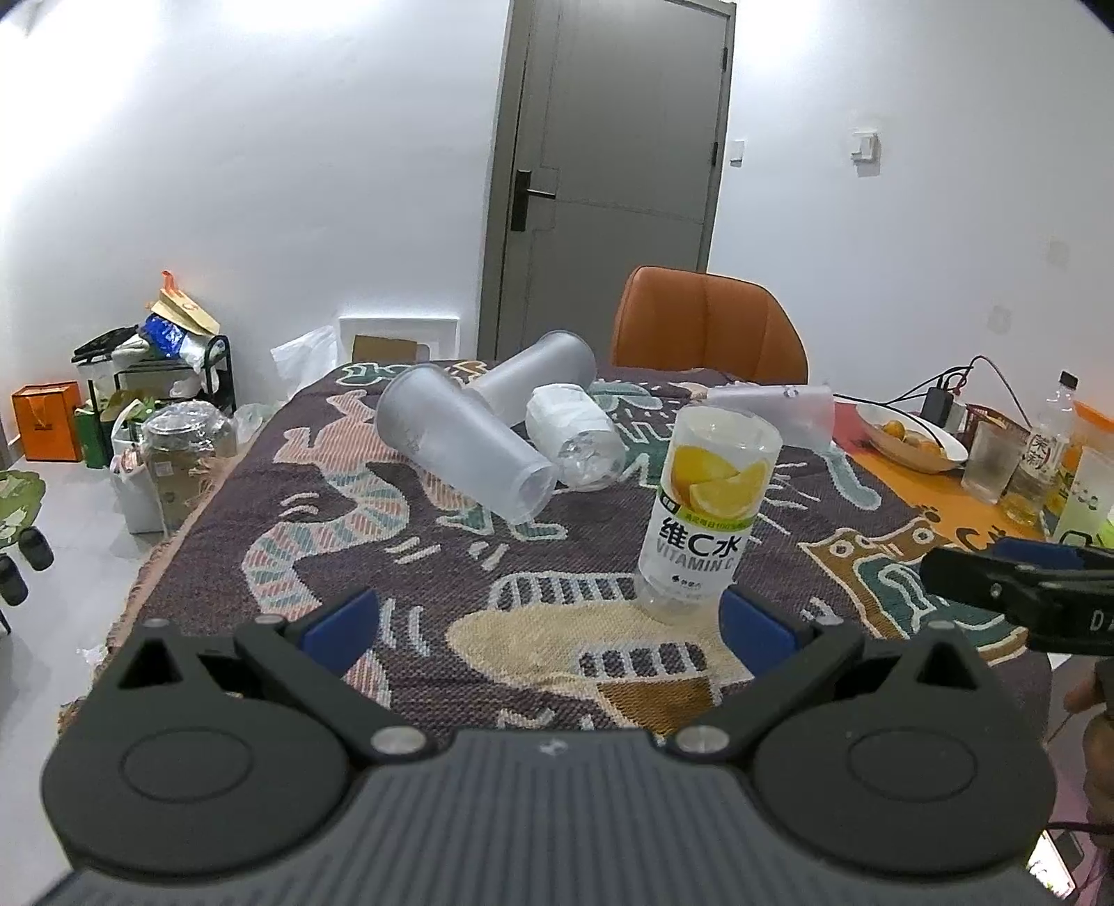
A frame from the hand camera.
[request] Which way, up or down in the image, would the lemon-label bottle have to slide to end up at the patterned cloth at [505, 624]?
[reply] down
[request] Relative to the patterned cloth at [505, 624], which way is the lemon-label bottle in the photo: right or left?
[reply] right
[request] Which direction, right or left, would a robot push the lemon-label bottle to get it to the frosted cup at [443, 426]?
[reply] left
